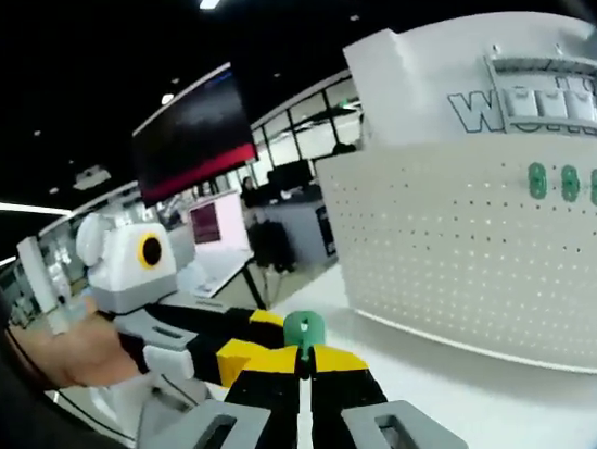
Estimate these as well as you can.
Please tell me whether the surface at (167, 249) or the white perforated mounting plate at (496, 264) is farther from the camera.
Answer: the white perforated mounting plate at (496, 264)
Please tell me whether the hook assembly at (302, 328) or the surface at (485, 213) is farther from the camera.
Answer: the surface at (485, 213)
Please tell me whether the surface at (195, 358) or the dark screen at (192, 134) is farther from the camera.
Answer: the dark screen at (192, 134)
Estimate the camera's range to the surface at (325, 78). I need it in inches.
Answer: 136.7in
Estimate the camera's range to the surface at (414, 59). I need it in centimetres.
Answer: 196.2cm
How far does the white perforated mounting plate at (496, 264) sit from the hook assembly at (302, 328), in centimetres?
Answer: 30.1cm
